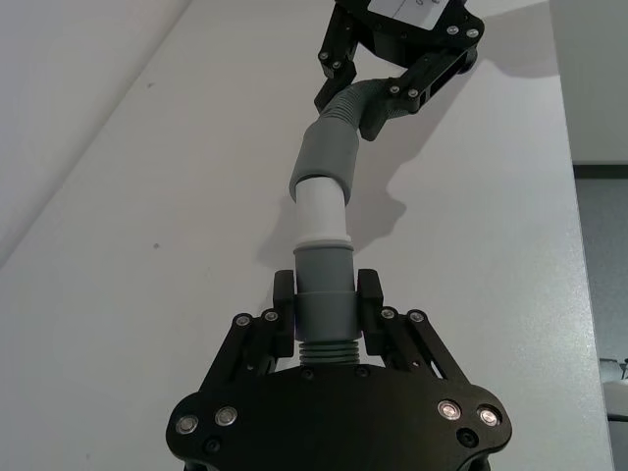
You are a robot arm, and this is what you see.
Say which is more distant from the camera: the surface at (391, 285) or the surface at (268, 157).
surface at (268, 157)
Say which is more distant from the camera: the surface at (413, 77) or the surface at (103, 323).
surface at (103, 323)
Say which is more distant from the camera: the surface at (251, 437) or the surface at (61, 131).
surface at (61, 131)
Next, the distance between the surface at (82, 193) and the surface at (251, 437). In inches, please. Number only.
13.7
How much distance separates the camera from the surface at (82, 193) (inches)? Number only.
14.1
